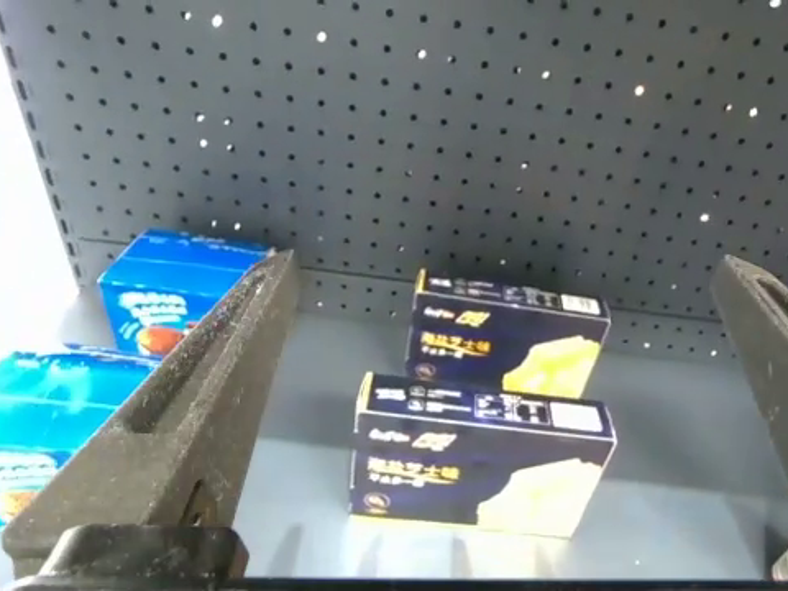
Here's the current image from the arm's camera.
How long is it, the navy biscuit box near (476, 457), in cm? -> 17.7 cm.
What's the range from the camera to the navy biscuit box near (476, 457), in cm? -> 37.6 cm.
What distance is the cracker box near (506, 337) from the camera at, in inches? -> 19.8 in.
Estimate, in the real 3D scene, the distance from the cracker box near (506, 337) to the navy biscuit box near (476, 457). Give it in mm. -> 150 mm.
